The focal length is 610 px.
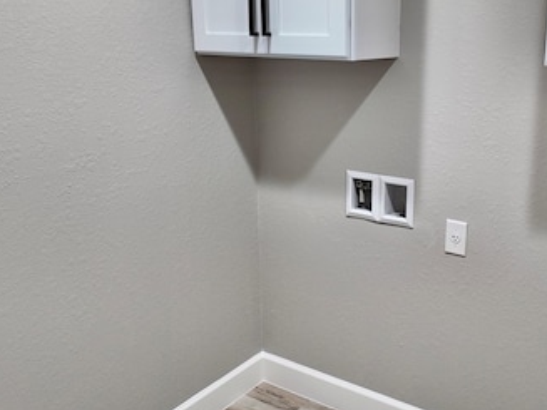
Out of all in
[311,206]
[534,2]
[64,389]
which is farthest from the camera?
[311,206]

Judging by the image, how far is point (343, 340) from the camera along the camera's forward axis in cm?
234

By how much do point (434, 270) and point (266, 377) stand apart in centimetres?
97

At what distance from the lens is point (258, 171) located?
7.93 feet

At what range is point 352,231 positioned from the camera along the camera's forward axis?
2.21 m

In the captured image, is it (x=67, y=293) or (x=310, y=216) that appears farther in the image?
(x=310, y=216)

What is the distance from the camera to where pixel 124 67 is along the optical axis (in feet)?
6.14

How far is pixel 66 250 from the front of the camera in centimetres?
183

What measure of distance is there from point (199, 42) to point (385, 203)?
2.71 feet

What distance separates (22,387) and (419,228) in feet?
4.17

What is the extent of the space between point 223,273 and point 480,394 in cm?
103

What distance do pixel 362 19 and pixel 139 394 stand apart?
143 centimetres

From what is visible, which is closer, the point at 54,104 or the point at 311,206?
the point at 54,104

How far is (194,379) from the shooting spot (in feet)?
7.71

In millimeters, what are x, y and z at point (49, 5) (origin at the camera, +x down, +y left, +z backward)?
(-522, 579, -1657)

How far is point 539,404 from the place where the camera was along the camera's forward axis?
189 centimetres

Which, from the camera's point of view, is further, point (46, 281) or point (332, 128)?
point (332, 128)

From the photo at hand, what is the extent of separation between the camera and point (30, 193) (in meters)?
1.71

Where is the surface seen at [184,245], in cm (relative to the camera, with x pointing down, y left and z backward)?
(14, 30, -218)

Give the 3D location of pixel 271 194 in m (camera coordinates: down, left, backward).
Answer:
(-0.04, 0.00, -2.41)

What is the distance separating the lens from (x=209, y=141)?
219 cm

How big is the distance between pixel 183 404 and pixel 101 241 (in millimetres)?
763

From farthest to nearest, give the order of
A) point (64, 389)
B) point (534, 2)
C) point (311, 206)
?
point (311, 206) > point (64, 389) > point (534, 2)
